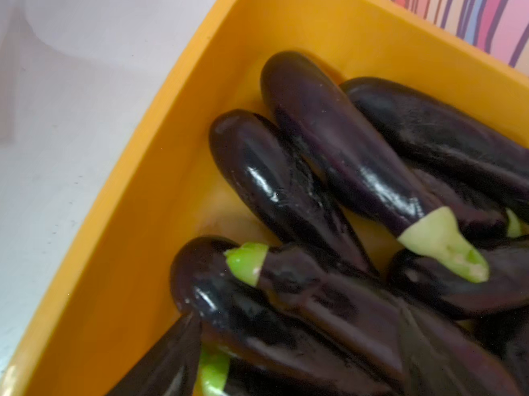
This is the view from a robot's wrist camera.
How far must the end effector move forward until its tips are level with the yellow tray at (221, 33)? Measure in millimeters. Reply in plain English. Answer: The axial distance from the jaws to the yellow tray at (221, 33) is 76 millimeters.
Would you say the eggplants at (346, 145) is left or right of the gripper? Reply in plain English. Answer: To bring the tool in line with the eggplants at (346, 145), nudge it right.
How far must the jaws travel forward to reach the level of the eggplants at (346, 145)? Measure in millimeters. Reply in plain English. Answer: The remaining forward travel before the fingers are even with the eggplants at (346, 145) is 59 millimeters.
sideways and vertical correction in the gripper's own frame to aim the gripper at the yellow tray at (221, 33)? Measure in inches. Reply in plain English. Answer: In the end effector's frame, pointing the fingers straight at the yellow tray at (221, 33) calls for a shift of 1.5 inches to the left and 3.3 inches up.
